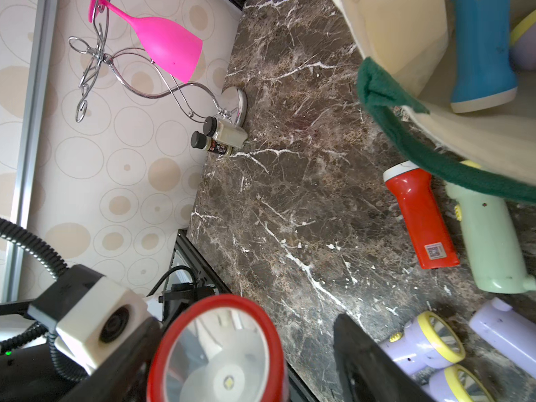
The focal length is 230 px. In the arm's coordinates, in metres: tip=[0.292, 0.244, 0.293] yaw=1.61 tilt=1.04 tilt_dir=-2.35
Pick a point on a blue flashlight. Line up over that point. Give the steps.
Blue flashlight: at (483, 55)
Spot straight below the gripper: (248, 328)
Error right in the image ≈ 0.086 m
Error up in the image ≈ 0.203 m
Image right, in the arm's axes = (cos(yaw), sin(yaw)) = (cos(1.61), sin(1.61)) = (-0.039, 0.999)
Image up, in the arm's axes = (-sin(yaw), cos(yaw)) = (-0.999, -0.039)
Move = error right × image right + error up × image up = 0.086 × (-0.039, 0.999) + 0.203 × (-0.999, -0.039) = (-0.206, 0.078) m
New position = tip + move = (0.292, 0.244) + (-0.206, 0.078) = (0.086, 0.322) m
Distance to move = √((-0.206)² + 0.078²) = 0.220 m
Lined up to begin with (within 0.02 m)? 0.220 ≥ 0.02, so no
